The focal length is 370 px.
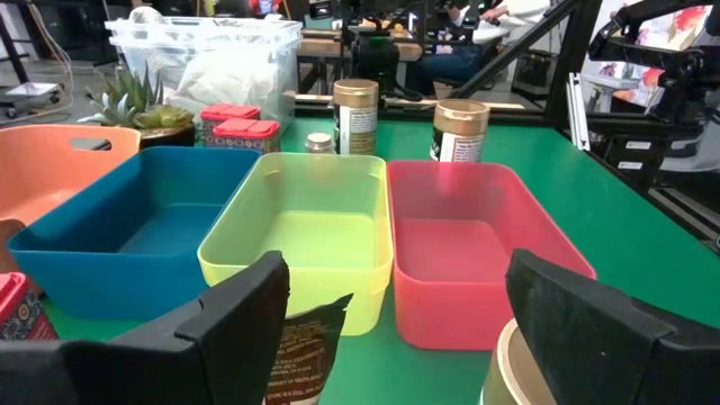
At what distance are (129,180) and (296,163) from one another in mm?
171

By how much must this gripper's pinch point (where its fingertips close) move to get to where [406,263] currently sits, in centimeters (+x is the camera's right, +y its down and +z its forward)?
(3.2, 3.6, 25.1)

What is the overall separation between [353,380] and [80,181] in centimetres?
39.5

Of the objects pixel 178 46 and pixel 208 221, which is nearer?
pixel 208 221

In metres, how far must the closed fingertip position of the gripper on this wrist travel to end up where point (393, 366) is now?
0.169

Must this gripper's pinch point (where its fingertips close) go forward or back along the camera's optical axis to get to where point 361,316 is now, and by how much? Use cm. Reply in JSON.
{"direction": "forward", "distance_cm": 15.0}

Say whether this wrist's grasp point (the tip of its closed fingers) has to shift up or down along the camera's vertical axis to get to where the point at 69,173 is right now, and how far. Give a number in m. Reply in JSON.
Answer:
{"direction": "up", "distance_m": 0.058}

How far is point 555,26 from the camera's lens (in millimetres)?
758

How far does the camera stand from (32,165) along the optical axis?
39.2cm

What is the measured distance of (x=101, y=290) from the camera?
25.4 centimetres

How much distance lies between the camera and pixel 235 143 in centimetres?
42.7

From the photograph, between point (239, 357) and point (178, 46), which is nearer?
point (239, 357)

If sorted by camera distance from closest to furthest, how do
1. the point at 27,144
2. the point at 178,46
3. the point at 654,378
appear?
the point at 654,378 < the point at 27,144 < the point at 178,46

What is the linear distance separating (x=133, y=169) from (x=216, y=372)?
38.7cm

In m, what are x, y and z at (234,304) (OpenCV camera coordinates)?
(-0.025, 0.019, 0.071)

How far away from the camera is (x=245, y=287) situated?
0.258 feet

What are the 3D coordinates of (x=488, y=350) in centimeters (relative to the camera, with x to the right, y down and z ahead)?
(9.0, 10.3, 26.2)

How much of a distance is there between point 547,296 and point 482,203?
0.344 meters

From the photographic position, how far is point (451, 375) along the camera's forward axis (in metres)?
0.247

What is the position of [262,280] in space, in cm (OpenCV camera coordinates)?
(-2.3, 1.7, 8.3)

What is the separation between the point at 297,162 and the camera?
39.6 centimetres

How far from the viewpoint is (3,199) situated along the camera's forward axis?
1.219 ft

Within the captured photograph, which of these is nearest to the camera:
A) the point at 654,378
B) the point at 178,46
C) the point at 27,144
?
the point at 654,378

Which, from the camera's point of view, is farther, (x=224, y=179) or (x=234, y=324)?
(x=224, y=179)

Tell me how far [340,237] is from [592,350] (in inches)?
12.76

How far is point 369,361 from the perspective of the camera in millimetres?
254

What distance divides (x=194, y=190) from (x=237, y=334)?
0.391 metres
